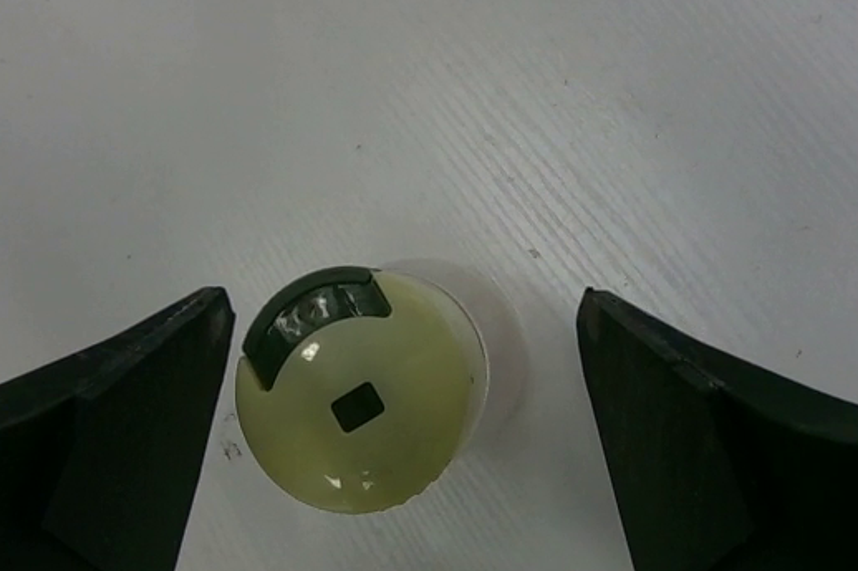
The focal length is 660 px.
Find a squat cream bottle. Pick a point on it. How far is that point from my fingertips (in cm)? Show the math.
Where the fingertips would meet: pixel (400, 300), depth ≈ 14.9 cm
Squat cream bottle: pixel (356, 411), depth ≈ 12.1 cm
Ahead = object depth − fingertip depth = 12.1 − 14.9 = -2.8 cm
Right of the fingertips ≈ -0.8 cm
Down from the fingertips ≈ 1.7 cm
Distance = √(ahead² + right² + down²) = √((-2.8)² + (-0.8)² + 1.7²) = 3.4 cm
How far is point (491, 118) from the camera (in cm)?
23.3
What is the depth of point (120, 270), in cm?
25.4
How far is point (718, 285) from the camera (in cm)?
20.9
